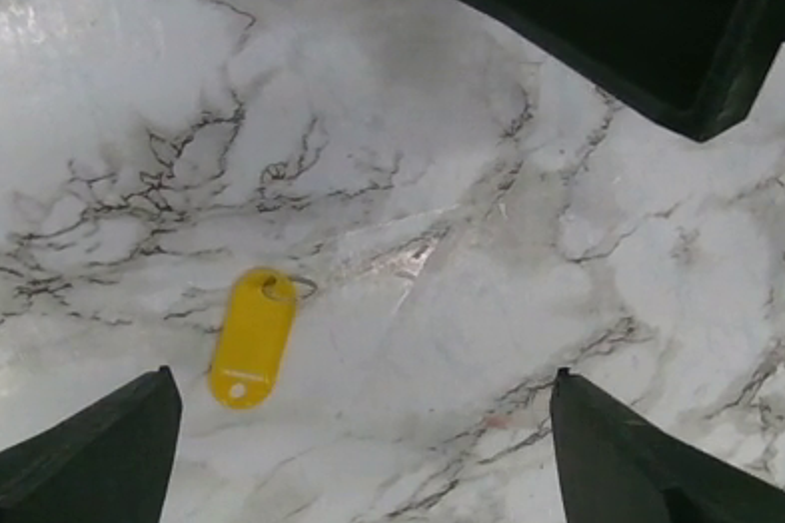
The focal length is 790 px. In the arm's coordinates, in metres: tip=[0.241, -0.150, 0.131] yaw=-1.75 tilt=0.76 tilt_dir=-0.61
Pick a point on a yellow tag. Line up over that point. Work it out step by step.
Yellow tag: at (256, 326)
Going straight down, the gripper lands at: (244, 285)
Offset right in the picture ~ 0.003 m
Offset up in the picture ~ -0.014 m
Picture right, in the arm's axes = (cos(yaw), sin(yaw)) = (cos(-1.75), sin(-1.75)) = (-0.178, -0.984)
Picture up, in the arm's axes = (-sin(yaw), cos(yaw)) = (0.984, -0.178)
Move = offset right * picture right + offset up * picture up = 0.003 * (-0.178, -0.984) + (-0.014) * (0.984, -0.178) = (-0.014, 0.000) m
Target = tip + move = (0.241, -0.150) + (-0.014, 0.000) = (0.227, -0.150) m
Distance to move = sqrt((-0.014)**2 + 0.000**2) = 0.014 m
Lined up before the move (within 0.02 m)? 0.014 < 0.02, so yes
